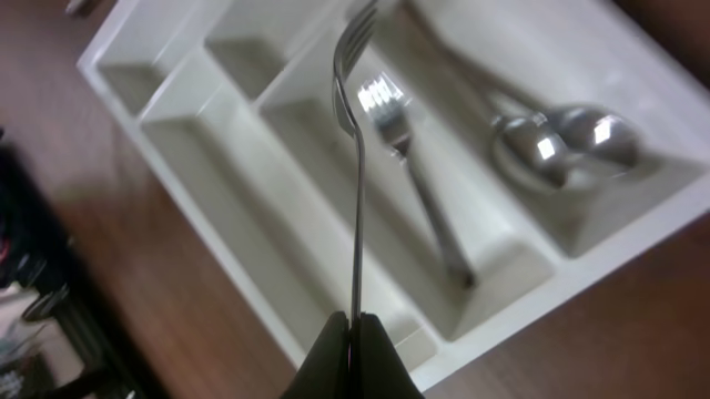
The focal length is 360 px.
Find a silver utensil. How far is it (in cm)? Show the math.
Location: (381, 95)
Edges: (373, 81), (475, 280)
Size in pixels = √((475 − 373)² + (280 − 81)²) = 224 px
Physical size ≈ 18.5 cm
Depth = focal length × physical size / size in pixels = 360 × 18.5 / 224 = 29.7 cm
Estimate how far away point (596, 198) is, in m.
0.26
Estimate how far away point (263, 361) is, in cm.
37.6
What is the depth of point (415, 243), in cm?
31.0
